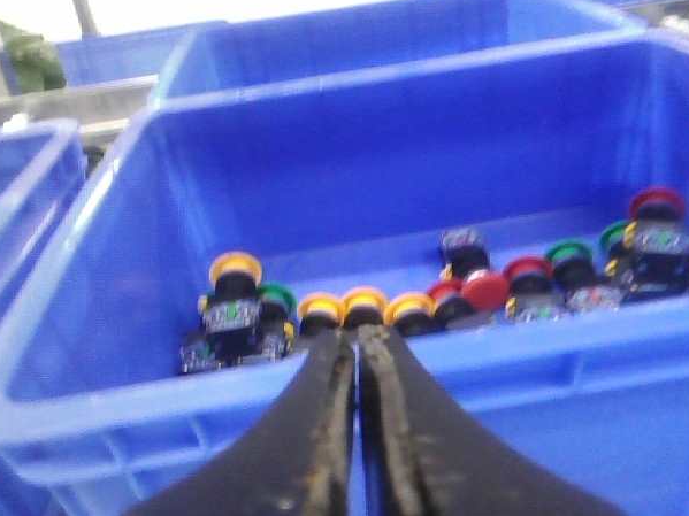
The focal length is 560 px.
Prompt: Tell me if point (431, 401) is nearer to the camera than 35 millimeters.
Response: no

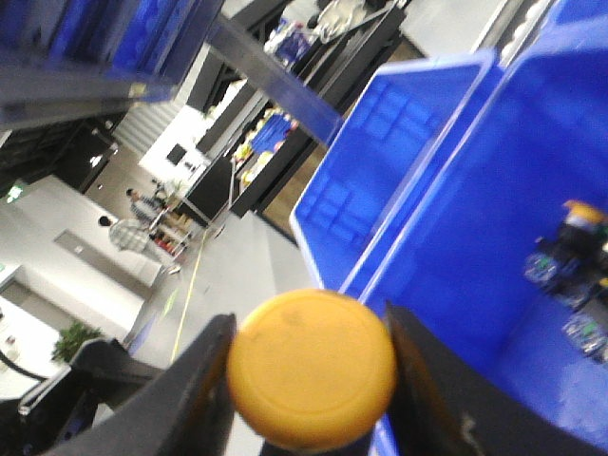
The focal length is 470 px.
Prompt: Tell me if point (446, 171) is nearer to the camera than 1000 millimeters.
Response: yes

